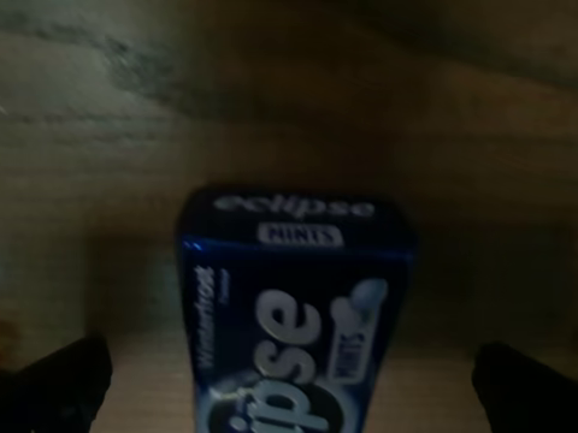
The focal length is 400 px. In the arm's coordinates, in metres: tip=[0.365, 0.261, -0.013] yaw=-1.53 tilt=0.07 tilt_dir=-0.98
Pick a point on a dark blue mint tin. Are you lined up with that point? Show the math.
Dark blue mint tin: pixel (296, 325)
Where the gripper would land: (296, 341)
Offset right in the image ≈ -0.002 m
Offset up in the image ≈ 0.026 m
Image right, in the arm's axes = (cos(yaw), sin(yaw)) = (cos(-1.53), sin(-1.53)) = (0.041, -0.999)
Image up, in the arm's axes = (-sin(yaw), cos(yaw)) = (0.999, 0.041)
Move = offset right × image right + offset up × image up = -0.002 × (0.041, -0.999) + 0.026 × (0.999, 0.041) = (0.026, 0.003) m
Target = tip + move = (0.365, 0.261) + (0.026, 0.003) = (0.391, 0.264) m
Distance to move = √(0.026² + 0.003²) = 0.026 m
Lined up (within 0.02 m)? 0.026 ≥ 0.02, so no
